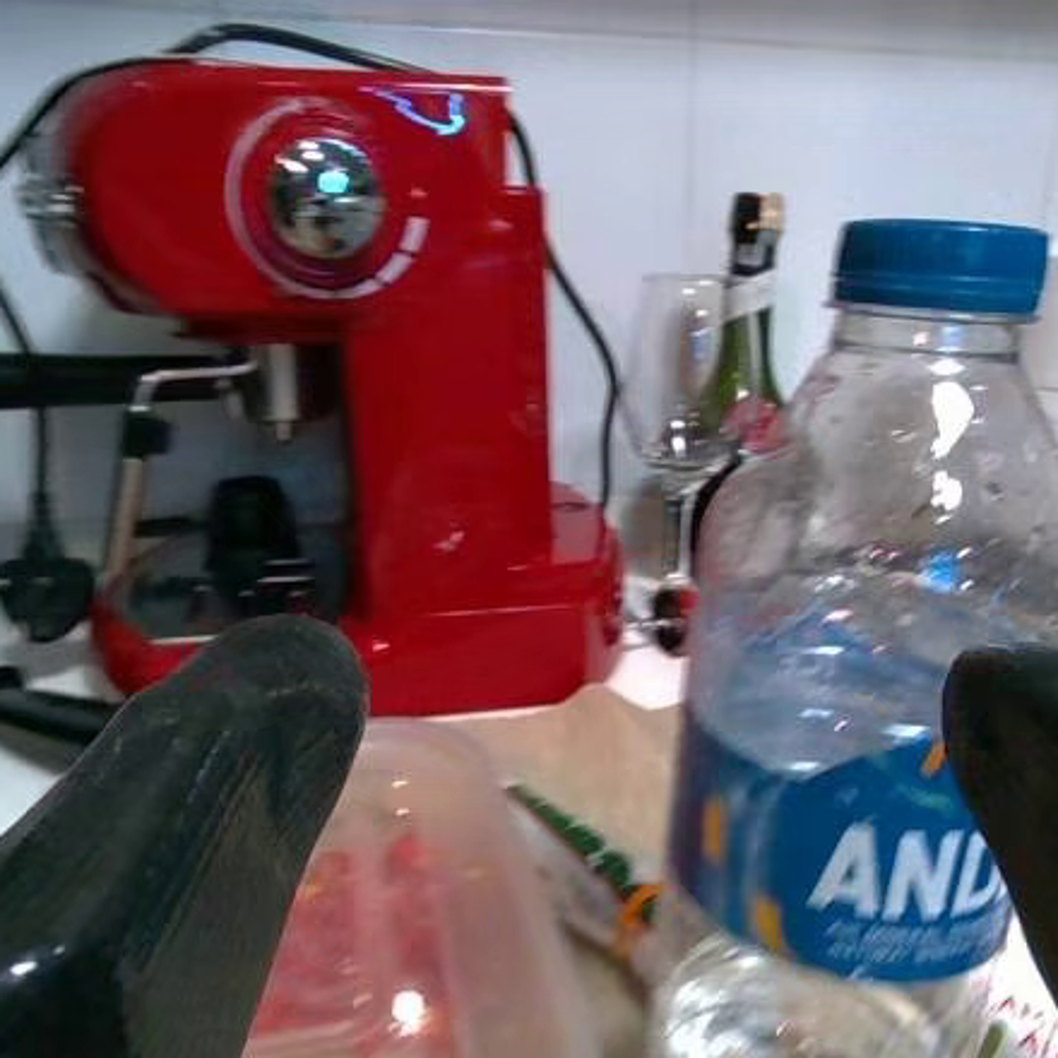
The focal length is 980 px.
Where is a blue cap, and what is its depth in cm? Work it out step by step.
Location: (958, 265)
Endpoints: (838, 258), (1044, 271)
Size in pixels = √((1044 - 838)² + (271 - 258)²) = 206 px
True size ≈ 2.9 cm
Distance = focal length · true size / size in pixels = 980 · 2.9 / 206 = 13.8 cm
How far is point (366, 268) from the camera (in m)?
0.408
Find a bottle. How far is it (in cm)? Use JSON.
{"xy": [910, 535], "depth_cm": 14.4}
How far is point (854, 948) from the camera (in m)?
0.150
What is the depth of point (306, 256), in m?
0.397
